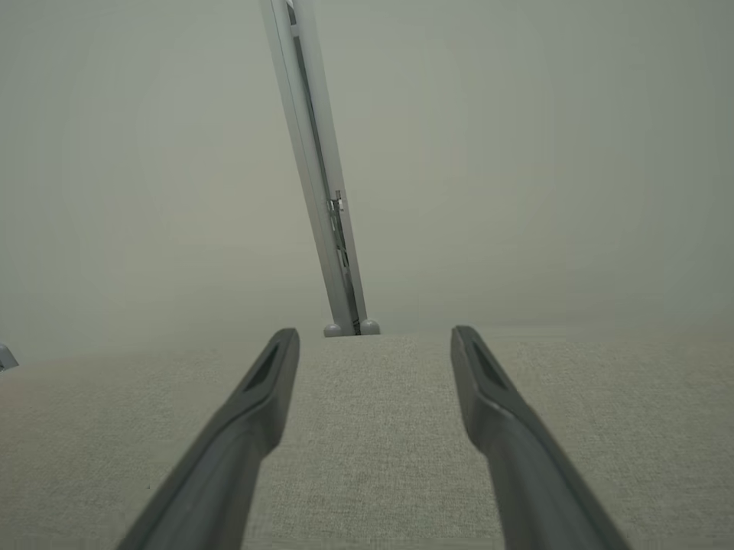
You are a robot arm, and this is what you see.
farther from viewpoint point (561, 126) vs point (448, 289):
point (448, 289)
point (678, 380) distance from viewpoint:
303 millimeters
point (649, 503) depth (from camera):
204 millimeters
